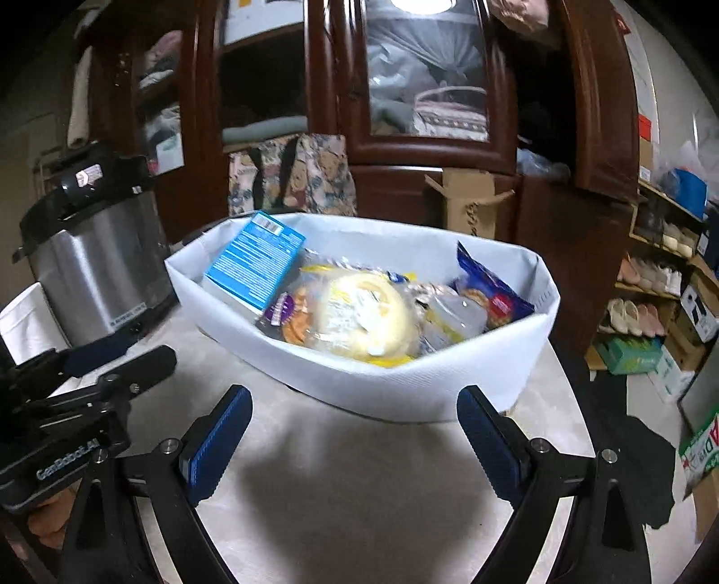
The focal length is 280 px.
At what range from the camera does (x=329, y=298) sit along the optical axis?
0.179m

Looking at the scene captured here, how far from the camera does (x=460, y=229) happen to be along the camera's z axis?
0.434 m

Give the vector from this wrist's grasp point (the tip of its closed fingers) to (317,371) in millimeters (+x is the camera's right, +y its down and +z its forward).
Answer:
(-21, -5, 14)

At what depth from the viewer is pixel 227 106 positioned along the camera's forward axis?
0.519m

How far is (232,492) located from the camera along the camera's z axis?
0.141 m

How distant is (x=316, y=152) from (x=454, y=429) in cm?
45.8

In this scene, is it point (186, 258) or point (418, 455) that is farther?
point (186, 258)

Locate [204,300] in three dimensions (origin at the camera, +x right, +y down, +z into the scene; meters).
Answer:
(-0.110, -0.009, 0.181)

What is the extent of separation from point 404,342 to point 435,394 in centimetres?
4.0

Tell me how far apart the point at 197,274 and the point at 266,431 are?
18.3cm

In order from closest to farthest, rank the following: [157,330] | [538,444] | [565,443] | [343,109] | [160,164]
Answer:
[538,444]
[565,443]
[157,330]
[343,109]
[160,164]

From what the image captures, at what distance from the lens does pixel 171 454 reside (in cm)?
6.1

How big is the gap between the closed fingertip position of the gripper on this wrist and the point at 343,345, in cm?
3.4

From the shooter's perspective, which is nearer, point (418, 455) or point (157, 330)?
point (418, 455)

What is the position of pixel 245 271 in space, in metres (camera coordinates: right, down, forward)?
(-0.092, -0.035, 0.217)

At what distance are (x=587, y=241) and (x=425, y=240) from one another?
56.9cm

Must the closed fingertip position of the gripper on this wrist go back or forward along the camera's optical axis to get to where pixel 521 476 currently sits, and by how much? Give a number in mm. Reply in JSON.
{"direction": "back", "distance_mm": 70}

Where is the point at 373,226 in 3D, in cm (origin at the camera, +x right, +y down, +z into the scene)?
(1.8, -8.5, 26.0)

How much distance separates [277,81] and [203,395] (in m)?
0.689

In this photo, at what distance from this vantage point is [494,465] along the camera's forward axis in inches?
2.88

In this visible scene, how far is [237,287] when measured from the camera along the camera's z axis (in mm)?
208

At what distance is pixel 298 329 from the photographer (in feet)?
0.689

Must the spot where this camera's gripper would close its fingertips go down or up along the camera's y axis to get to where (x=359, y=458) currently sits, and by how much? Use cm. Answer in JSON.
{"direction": "down", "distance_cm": 6.1}

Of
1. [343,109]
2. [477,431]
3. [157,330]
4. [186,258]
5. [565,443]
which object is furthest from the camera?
[343,109]

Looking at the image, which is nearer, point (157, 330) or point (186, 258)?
point (186, 258)

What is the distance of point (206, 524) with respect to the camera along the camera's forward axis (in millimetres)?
118

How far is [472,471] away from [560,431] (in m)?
0.086
